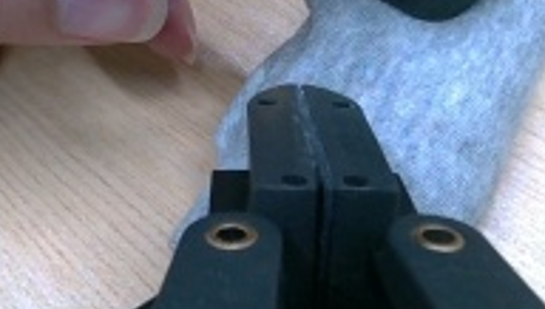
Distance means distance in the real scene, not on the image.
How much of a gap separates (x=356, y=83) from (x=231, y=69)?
0.157 ft

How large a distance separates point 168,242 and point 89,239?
1.7 centimetres

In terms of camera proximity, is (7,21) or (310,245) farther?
(7,21)

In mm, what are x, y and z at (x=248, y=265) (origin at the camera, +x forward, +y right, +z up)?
(65, -3, -11)

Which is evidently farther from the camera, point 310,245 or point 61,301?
point 61,301

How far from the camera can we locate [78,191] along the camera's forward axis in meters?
0.134

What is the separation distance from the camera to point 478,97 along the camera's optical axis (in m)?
0.114

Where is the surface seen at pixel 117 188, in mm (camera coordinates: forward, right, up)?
(133, -34, -7)

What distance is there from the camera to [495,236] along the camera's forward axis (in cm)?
11.9

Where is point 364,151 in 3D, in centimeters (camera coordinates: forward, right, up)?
(8.1, 1.2, 0.0)

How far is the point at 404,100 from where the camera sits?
10.9 cm

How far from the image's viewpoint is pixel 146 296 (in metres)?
0.119

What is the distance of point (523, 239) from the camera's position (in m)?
0.118

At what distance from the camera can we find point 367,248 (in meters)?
0.075

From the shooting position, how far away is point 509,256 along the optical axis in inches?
4.57

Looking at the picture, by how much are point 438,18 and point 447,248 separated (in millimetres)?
60

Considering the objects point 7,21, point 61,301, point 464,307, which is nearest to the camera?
point 464,307

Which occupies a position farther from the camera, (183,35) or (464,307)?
(183,35)

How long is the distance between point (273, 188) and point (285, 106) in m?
0.022

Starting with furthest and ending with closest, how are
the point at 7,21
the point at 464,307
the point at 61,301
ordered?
the point at 61,301 → the point at 7,21 → the point at 464,307

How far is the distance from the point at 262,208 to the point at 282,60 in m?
0.040

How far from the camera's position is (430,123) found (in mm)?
98
